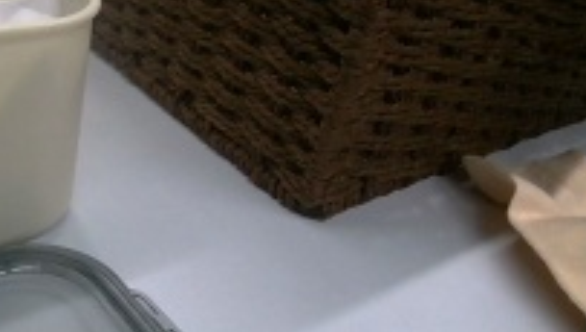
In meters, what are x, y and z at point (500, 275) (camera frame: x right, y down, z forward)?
(0.077, 0.042, 0.243)

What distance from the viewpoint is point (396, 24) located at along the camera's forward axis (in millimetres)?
209

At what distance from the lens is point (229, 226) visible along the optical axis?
229 millimetres

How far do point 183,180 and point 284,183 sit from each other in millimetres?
40

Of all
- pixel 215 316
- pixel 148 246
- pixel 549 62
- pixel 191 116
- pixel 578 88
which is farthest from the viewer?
pixel 578 88

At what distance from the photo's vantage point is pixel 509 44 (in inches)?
10.76

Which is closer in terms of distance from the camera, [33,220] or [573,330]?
[33,220]

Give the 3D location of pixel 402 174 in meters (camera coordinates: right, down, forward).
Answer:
(0.044, 0.004, 0.269)

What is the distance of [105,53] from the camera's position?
0.318m

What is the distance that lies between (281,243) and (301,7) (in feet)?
0.270

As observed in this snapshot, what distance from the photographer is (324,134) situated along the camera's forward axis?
0.221m

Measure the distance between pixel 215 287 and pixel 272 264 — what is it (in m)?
0.025

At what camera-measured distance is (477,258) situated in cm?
24.8

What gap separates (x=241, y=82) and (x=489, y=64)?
10.5 centimetres

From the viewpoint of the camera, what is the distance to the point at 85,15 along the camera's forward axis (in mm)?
168

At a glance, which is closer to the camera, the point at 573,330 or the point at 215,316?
the point at 215,316

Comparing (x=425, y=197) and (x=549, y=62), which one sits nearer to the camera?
(x=425, y=197)

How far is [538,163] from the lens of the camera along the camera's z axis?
30.2 cm

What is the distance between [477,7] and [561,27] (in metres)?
0.074

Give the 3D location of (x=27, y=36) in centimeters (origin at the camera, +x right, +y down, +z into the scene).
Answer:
(-6.8, -3.3, 15.5)

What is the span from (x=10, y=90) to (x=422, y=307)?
148mm

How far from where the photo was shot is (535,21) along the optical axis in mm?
274

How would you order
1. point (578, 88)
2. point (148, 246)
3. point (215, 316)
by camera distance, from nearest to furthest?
1. point (215, 316)
2. point (148, 246)
3. point (578, 88)
